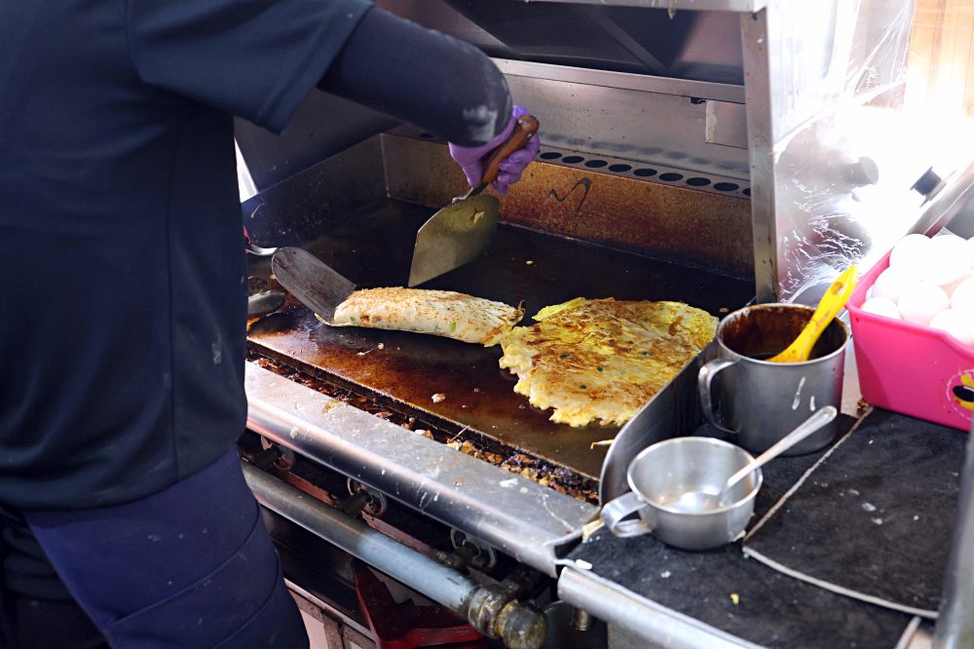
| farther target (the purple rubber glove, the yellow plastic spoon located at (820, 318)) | The purple rubber glove. |
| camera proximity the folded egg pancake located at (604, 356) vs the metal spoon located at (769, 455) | The metal spoon. |
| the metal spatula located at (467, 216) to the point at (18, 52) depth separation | 58cm. |
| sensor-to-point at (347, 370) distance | 136cm. |
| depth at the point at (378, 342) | 142cm. |
